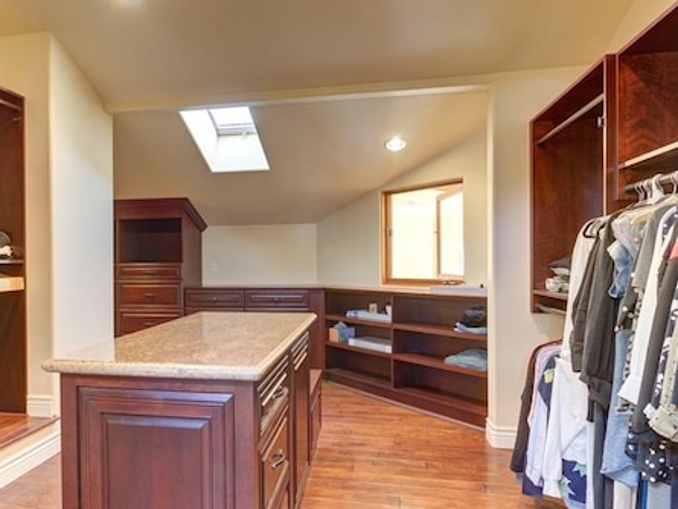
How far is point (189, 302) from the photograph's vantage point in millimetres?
4389

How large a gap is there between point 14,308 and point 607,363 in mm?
3054

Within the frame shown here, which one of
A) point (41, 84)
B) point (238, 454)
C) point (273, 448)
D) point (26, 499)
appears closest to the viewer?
point (238, 454)

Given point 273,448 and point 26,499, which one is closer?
point 273,448

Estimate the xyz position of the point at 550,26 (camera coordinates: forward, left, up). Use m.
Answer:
(2.61, -1.13, 1.24)

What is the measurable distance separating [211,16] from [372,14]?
900 mm

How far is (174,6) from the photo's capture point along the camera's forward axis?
93.8 inches

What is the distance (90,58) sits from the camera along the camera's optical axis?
2.71m

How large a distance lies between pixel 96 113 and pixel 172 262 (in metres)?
2.03

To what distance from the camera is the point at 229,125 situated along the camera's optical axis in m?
3.98

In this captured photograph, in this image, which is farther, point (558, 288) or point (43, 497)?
point (558, 288)

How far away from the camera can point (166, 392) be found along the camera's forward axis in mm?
1172

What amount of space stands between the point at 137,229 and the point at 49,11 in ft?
8.91

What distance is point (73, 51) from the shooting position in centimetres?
264

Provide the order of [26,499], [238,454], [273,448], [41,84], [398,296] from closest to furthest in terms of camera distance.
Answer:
[238,454]
[273,448]
[26,499]
[41,84]
[398,296]

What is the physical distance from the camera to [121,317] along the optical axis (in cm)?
433

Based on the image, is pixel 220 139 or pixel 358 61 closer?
pixel 358 61

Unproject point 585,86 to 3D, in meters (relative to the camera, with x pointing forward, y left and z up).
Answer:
(2.24, -1.13, 0.78)

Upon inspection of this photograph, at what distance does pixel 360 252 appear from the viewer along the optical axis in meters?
4.57

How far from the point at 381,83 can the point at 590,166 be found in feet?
4.32

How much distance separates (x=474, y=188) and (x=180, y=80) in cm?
234

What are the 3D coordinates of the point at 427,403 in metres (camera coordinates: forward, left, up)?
(3.52, -0.67, -1.16)

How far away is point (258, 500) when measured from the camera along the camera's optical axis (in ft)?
3.88
